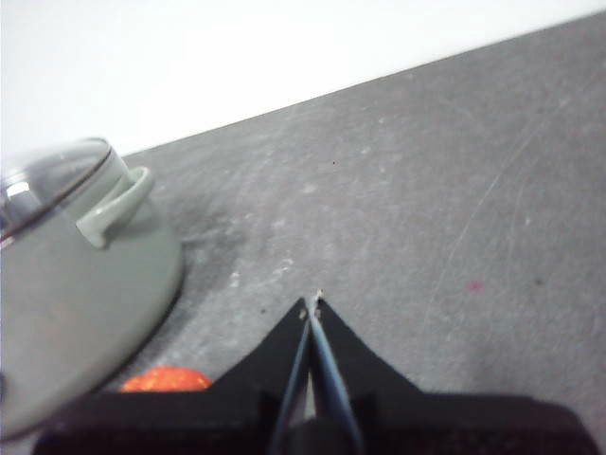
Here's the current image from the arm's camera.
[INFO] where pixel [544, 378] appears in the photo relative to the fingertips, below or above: below
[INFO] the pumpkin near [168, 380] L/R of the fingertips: left
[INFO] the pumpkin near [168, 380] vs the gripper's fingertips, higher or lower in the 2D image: lower
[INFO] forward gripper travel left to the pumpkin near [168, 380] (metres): 0.076
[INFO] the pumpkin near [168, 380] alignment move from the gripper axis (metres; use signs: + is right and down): (-0.079, 0.094)
